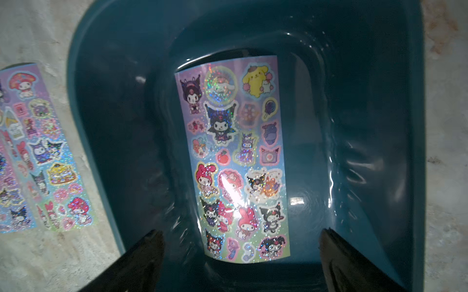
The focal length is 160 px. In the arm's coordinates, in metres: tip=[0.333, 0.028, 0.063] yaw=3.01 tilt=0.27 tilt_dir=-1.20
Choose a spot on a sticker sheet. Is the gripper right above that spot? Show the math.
Sticker sheet: pixel (229, 90)
Spot straight below the gripper: (247, 190)
Offset right in the picture ≈ -0.014 m
Offset up in the picture ≈ 0.081 m
Picture right, in the arm's axes = (cos(yaw), sin(yaw)) = (cos(3.01), sin(3.01)) = (-0.991, 0.131)
Picture up, in the arm's axes = (-sin(yaw), cos(yaw)) = (-0.131, -0.991)
Move = offset right × picture right + offset up × picture up = -0.014 × (-0.991, 0.131) + 0.081 × (-0.131, -0.991) = (0.003, -0.082) m
Goal = tip + move = (0.333, 0.028) + (0.003, -0.082) = (0.336, -0.054) m
Distance to move = √(0.003² + (-0.082)²) = 0.082 m
Lined up (within 0.02 m)? 0.082 ≥ 0.02, so no
